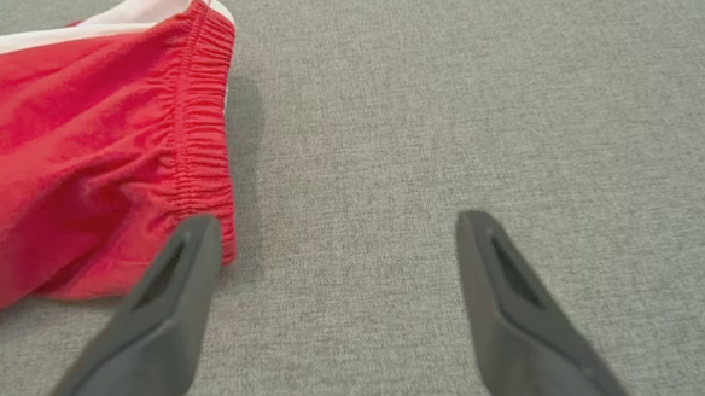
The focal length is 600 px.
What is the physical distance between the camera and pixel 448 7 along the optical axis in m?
0.310

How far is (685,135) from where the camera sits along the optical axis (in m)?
0.247

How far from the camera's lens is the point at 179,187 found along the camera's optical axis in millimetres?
185

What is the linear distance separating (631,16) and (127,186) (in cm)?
25.1

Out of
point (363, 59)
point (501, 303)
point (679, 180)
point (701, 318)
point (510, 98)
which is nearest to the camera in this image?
point (501, 303)

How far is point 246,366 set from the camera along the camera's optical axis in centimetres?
19.8

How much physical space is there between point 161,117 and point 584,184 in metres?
0.160

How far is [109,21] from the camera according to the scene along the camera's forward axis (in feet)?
0.797

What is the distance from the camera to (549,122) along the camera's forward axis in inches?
10.02

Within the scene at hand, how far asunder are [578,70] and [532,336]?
0.722 ft

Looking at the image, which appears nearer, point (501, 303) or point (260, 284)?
point (501, 303)

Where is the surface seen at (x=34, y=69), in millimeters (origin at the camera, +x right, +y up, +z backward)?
(-135, 54, -242)

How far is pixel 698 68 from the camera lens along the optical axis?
271 millimetres

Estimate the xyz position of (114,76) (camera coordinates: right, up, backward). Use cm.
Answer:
(-8.7, 4.4, -21.2)

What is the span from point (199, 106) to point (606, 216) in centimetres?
15.3

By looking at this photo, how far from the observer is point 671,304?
0.205 meters

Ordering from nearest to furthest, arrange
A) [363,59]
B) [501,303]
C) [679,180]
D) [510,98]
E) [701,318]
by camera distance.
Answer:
[501,303], [701,318], [679,180], [510,98], [363,59]

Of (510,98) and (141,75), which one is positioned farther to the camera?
(510,98)

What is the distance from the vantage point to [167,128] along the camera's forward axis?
7.71 inches

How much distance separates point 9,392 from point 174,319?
0.508 feet

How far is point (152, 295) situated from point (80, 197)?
0.377 feet

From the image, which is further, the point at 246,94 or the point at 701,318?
the point at 246,94

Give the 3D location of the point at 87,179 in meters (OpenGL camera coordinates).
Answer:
(-0.084, 0.006, -0.183)
